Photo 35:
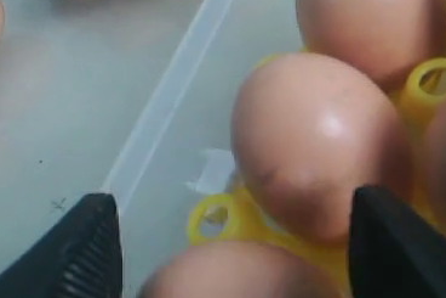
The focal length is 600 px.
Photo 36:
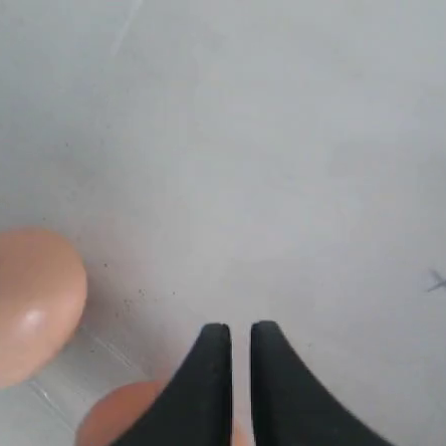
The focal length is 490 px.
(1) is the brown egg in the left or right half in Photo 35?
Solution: Right.
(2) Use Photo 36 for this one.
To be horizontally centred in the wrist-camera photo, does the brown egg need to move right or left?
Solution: Right.
